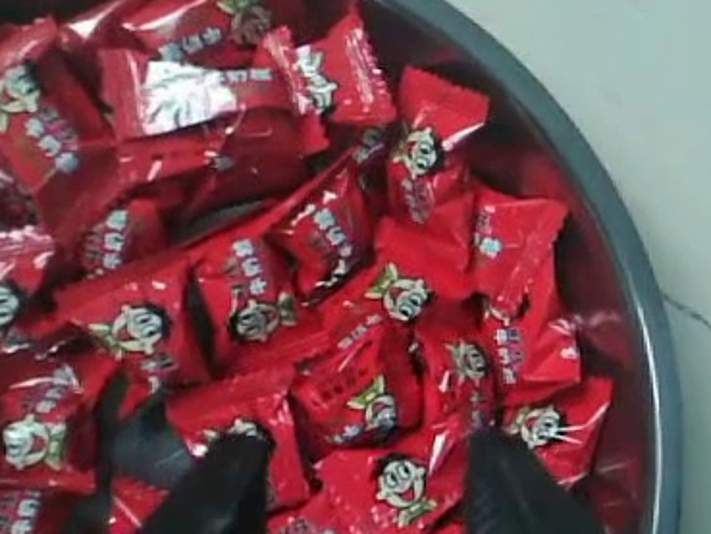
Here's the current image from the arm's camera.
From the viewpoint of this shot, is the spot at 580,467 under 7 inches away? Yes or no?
No
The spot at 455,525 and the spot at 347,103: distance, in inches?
4.1 inches
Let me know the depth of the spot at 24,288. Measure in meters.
0.214 meters
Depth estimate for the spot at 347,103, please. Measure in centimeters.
21.6 centimeters
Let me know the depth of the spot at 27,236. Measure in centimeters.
21.6 centimeters
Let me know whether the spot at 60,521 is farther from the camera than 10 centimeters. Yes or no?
Yes
